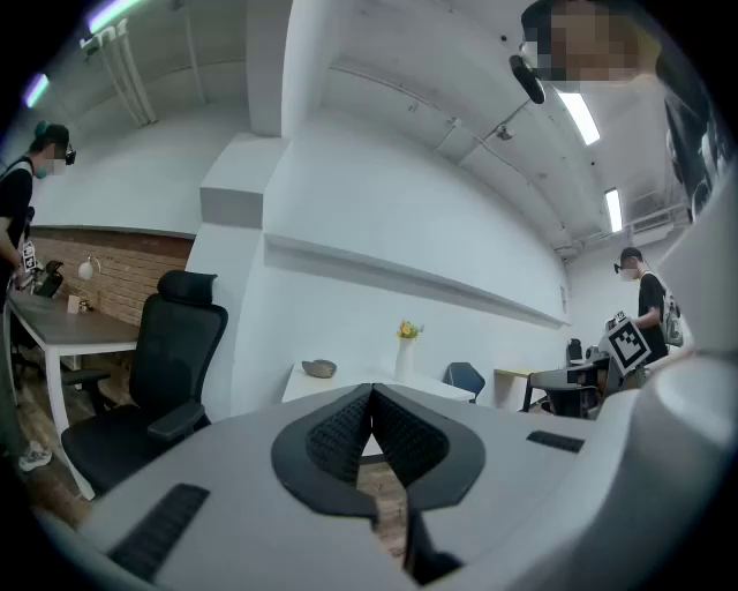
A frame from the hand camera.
viewer distance to point (450, 341) = 1.45 meters.
point (260, 320) observed depth = 0.98 meters.
camera-to-point (460, 360) distance = 1.45 meters.
lens-to-point (391, 267) distance = 1.28 meters.
camera-to-point (497, 276) distance = 1.61 meters.
point-to-point distance point (260, 320)–point (391, 267) = 0.97 meters.
